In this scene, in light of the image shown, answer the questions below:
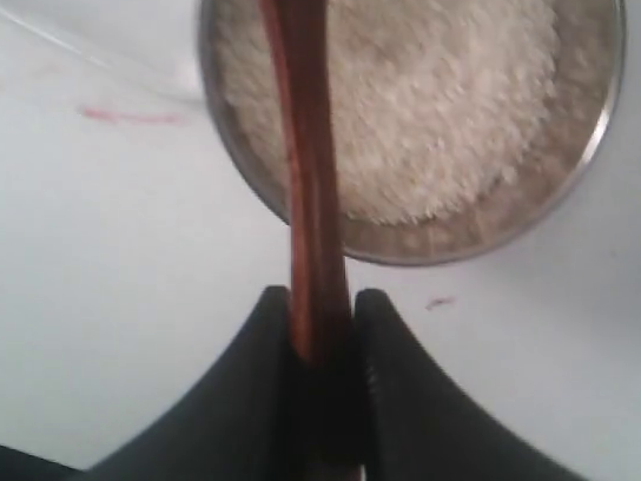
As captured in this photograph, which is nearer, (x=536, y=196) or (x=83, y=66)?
(x=536, y=196)

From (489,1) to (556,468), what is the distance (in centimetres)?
17.6

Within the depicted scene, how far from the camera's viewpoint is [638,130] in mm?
258

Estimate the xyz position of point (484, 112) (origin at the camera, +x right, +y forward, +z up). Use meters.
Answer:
(0.059, 0.207, 0.046)

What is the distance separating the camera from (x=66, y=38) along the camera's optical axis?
0.775 feet

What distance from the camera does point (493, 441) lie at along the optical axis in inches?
2.80

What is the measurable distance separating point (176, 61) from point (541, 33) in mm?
144

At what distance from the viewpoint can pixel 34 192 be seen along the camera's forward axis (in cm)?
25.2

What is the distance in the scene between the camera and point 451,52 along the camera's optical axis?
0.672 feet

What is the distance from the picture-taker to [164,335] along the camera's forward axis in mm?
271

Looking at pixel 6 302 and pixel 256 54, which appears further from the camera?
pixel 6 302

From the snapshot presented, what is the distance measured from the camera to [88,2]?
0.233 meters

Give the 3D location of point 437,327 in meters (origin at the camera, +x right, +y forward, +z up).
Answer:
(0.055, 0.275, -0.040)

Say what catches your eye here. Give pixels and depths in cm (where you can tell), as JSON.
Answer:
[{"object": "spoon", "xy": [302, 120]}, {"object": "bowl", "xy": [592, 144], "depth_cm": 19.0}, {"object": "rice", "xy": [434, 87], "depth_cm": 20.6}]

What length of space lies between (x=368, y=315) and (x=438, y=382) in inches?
0.88

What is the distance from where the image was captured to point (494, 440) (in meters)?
0.071

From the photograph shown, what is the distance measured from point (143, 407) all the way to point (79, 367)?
0.113 feet

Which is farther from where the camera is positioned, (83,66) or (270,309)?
(83,66)
